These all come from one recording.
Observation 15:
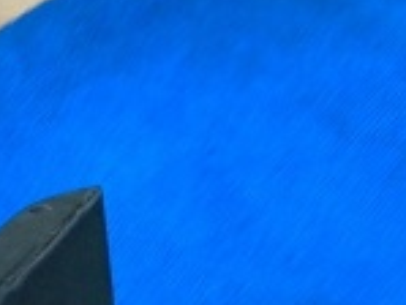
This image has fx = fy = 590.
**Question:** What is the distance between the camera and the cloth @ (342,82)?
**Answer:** 15.9 centimetres

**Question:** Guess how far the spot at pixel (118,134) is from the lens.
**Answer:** 17.0 centimetres

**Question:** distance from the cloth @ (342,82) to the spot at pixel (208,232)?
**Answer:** 5.5 centimetres

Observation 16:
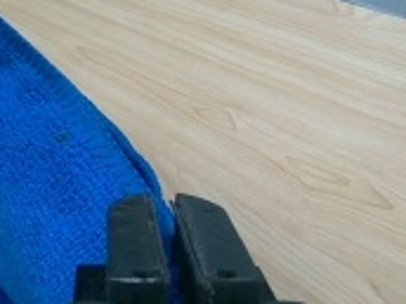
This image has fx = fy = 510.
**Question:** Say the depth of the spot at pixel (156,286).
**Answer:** 7.3 centimetres

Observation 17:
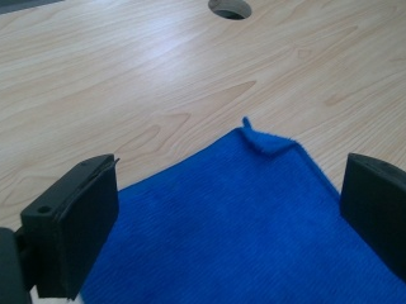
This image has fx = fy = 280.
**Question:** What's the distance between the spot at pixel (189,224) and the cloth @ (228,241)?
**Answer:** 2.4 centimetres

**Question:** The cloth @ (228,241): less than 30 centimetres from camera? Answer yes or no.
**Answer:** yes

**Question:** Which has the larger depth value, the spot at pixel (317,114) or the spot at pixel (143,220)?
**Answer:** the spot at pixel (317,114)

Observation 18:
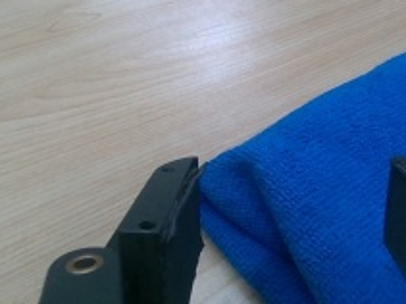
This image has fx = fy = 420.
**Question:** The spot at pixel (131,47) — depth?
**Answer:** 23.9 centimetres

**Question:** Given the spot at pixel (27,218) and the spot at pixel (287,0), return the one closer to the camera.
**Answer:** the spot at pixel (27,218)

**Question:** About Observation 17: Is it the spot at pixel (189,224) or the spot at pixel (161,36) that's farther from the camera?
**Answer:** the spot at pixel (161,36)

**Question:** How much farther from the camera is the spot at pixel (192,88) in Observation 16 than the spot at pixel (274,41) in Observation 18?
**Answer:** 12.0 centimetres

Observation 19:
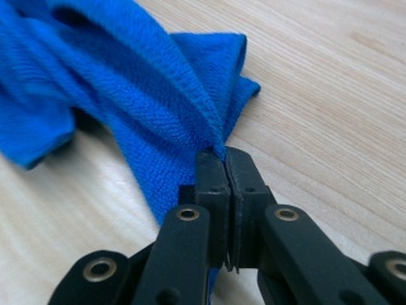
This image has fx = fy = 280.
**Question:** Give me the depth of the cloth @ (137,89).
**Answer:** 11.9 centimetres

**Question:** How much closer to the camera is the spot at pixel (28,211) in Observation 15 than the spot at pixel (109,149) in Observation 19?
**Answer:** 5.3 centimetres

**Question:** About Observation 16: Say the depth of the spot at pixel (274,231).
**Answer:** 26.5 centimetres

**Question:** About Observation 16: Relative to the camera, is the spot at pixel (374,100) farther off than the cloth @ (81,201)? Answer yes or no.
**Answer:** yes

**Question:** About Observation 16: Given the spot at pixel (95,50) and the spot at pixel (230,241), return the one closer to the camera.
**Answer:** the spot at pixel (230,241)

